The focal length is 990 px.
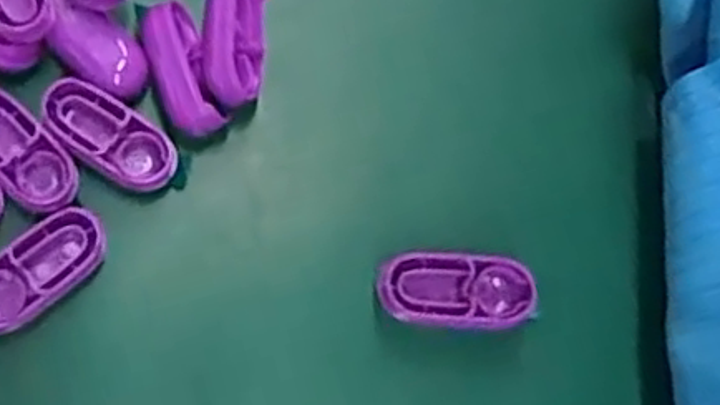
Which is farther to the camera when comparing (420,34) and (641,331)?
(420,34)

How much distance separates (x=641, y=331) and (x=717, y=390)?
4.5 centimetres

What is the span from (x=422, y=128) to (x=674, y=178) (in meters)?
0.090

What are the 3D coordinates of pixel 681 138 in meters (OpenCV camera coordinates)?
(0.069, -0.014, 0.228)

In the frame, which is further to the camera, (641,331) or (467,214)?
(467,214)

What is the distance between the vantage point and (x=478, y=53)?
0.291m

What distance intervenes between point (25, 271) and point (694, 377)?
138mm

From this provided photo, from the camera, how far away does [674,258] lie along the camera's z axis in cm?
22.3

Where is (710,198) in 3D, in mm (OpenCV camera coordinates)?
(72, -1, 218)

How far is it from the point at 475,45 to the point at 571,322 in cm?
8.2

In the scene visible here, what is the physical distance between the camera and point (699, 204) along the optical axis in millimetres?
221

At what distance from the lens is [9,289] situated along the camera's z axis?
21.0cm

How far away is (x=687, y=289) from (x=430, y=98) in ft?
0.345

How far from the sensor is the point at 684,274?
219 mm

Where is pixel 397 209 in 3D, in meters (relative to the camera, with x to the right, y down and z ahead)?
(0.011, 0.002, 0.305)

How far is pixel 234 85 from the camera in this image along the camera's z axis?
0.745 ft

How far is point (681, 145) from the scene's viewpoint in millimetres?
228

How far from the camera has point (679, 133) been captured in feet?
0.750

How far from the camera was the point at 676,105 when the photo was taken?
0.230 meters

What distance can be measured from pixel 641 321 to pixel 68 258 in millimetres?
134
